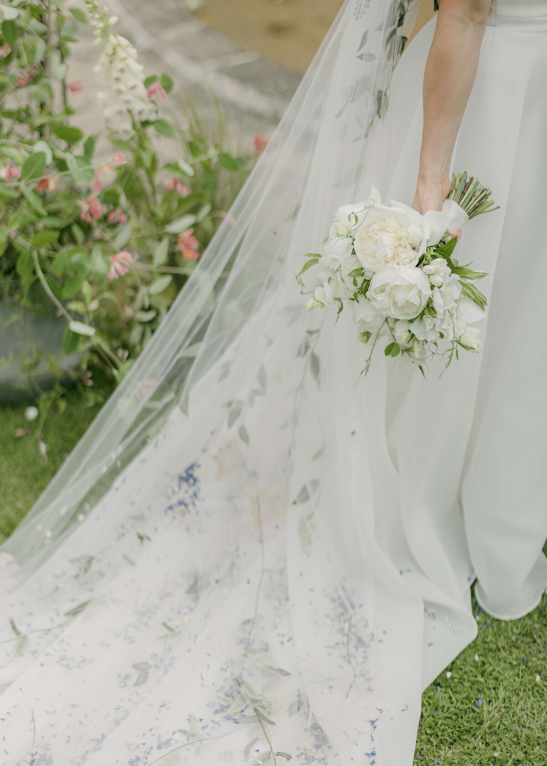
Of pixel (8,451) and the white peony at (396,236), which is a longer way from the camera? Pixel (8,451).
Taking 10 feet as the threshold, is the white foxglove flower at (123,86) beyond it from the camera? True or false? False.
Say the depth of the white bridal bouquet at (405,274). Approximately 3.8 feet.
Tell me if pixel (2,494) is farther away than pixel (542,520). True or false? True.
